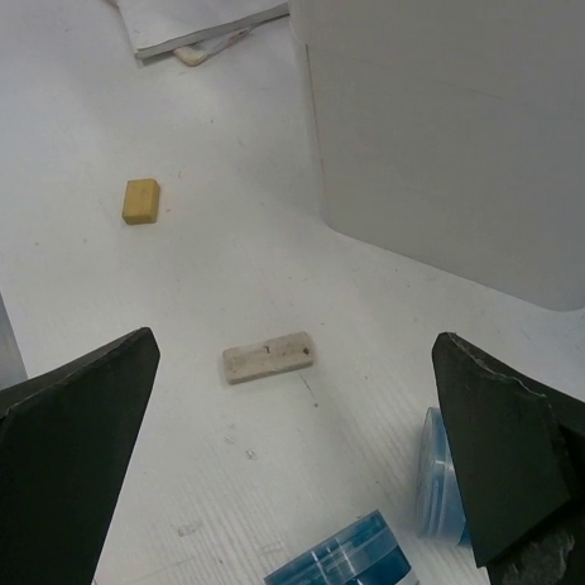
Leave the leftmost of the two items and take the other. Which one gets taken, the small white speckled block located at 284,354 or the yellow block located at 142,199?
the small white speckled block

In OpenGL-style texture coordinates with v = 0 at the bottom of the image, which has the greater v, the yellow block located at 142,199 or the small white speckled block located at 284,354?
the yellow block

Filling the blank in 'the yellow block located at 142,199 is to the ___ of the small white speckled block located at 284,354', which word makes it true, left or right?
left

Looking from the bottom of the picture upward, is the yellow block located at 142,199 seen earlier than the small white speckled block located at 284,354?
no

